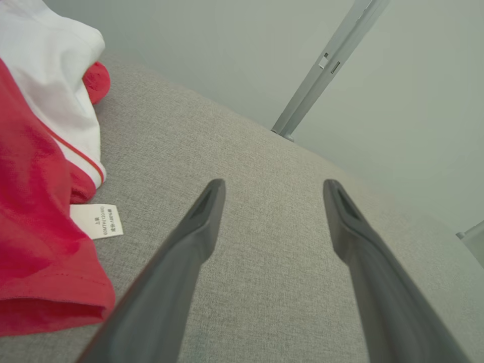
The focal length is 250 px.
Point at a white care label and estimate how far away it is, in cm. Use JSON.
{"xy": [97, 221], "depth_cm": 16.3}
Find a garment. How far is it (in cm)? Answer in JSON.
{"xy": [4, 201], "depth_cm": 12.3}
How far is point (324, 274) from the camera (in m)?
0.245
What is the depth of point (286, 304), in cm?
20.2
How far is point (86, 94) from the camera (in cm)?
18.7
